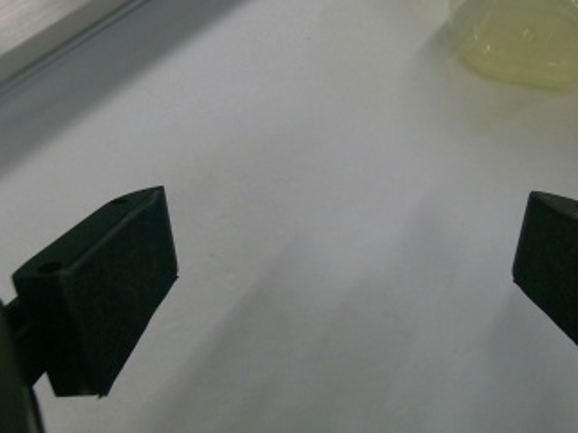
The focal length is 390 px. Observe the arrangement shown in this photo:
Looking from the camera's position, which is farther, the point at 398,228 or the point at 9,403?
the point at 398,228

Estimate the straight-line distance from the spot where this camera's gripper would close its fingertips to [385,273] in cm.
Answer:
3.0

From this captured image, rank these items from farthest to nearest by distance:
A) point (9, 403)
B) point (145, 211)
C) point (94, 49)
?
1. point (94, 49)
2. point (145, 211)
3. point (9, 403)

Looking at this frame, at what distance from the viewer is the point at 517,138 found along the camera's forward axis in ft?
0.499

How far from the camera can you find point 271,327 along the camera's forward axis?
126 millimetres

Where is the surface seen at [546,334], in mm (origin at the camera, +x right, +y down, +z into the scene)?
(80, 37, 116)

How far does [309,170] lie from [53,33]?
0.140 metres

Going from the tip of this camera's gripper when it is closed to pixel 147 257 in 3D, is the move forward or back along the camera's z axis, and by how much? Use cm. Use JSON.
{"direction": "back", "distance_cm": 2.5}

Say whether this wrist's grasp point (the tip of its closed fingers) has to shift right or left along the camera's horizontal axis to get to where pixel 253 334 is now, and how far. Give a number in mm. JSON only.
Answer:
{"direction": "left", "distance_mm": 29}

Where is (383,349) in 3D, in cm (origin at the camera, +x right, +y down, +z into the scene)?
(3.0, 4.1, 11.9)

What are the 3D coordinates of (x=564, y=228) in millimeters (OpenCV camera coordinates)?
(56, 2, 75)

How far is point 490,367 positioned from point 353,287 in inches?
1.88

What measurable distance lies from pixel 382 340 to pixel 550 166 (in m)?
0.096

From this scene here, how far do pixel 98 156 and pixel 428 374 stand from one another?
150mm

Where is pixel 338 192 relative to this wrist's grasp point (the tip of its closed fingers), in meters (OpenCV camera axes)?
(0.001, -0.011, 0.037)

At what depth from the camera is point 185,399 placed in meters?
0.119

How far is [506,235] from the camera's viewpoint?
13.3cm

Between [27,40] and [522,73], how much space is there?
223 millimetres

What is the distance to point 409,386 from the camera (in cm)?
11.3

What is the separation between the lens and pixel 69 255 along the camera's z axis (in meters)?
0.068

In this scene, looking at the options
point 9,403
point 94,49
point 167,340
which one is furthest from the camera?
point 94,49

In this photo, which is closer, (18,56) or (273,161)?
(273,161)

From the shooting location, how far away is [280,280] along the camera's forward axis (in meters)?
0.134

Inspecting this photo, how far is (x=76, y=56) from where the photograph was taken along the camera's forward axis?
19.8 cm

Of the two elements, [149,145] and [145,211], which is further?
[149,145]

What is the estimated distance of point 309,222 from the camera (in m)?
0.143

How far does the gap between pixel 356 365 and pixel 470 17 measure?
0.176 m
